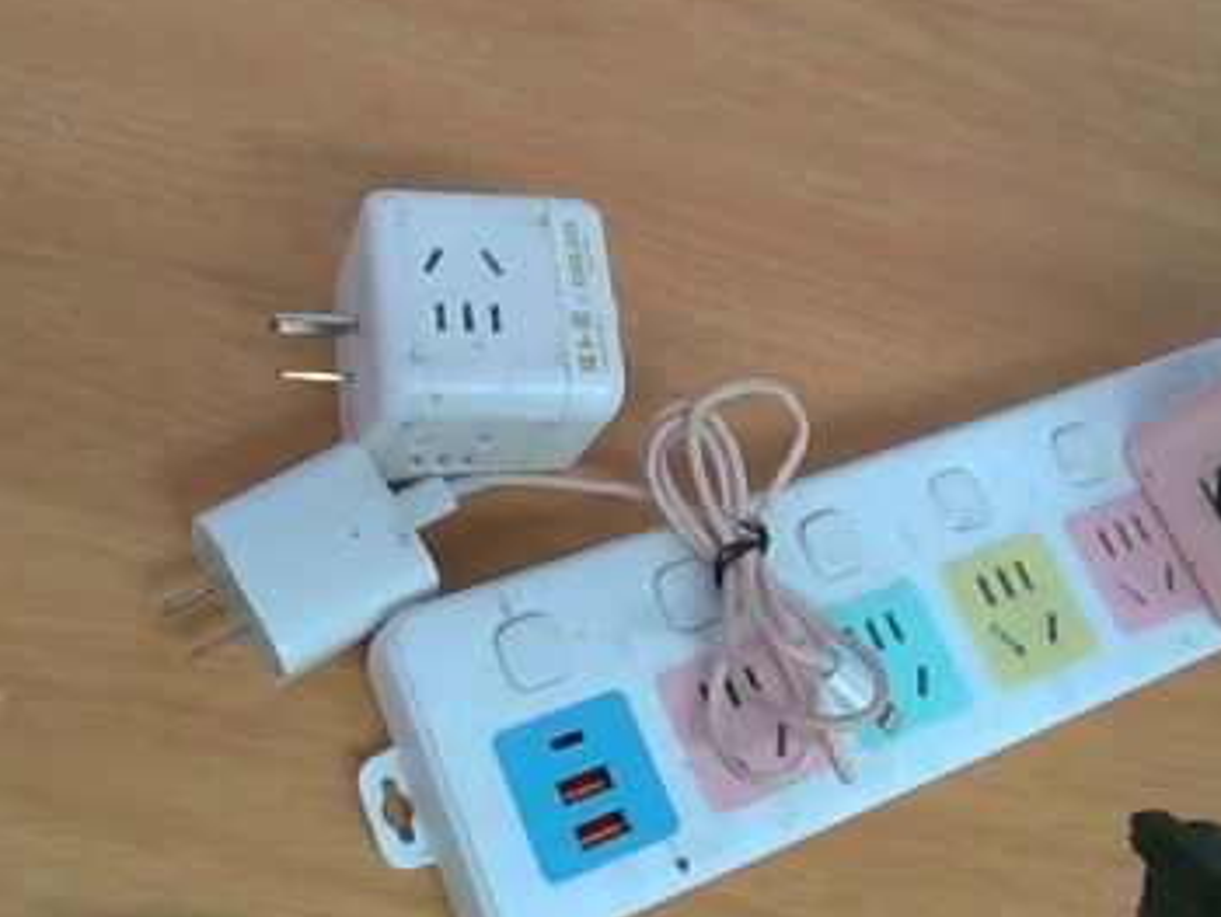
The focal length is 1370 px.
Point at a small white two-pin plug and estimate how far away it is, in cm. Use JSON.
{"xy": [312, 559], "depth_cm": 30.8}
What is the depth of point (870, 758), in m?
0.318
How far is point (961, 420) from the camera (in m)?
0.397
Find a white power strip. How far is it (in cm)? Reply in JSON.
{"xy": [995, 552], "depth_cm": 34.7}
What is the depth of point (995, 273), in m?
0.422
